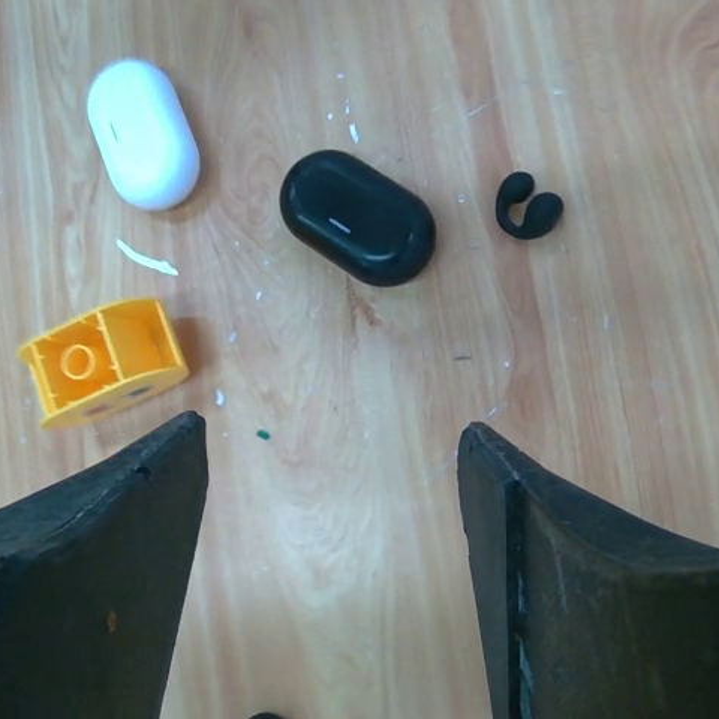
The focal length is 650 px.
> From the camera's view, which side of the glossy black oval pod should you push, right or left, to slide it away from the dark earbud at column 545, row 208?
right
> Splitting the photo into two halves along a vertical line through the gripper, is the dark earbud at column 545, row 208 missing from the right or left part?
left
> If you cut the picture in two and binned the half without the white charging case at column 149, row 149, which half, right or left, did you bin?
right
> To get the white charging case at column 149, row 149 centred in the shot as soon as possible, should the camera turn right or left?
left
